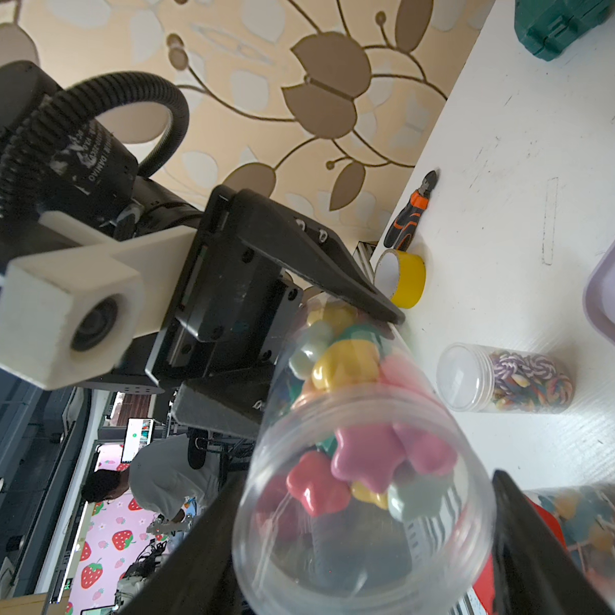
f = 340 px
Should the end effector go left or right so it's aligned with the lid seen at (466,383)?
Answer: Right
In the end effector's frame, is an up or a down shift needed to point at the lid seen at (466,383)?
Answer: Down
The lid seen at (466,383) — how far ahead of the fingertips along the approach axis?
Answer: 15.9 centimetres
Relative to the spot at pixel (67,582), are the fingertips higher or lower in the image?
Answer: Higher
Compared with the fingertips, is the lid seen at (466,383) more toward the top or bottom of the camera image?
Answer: Top
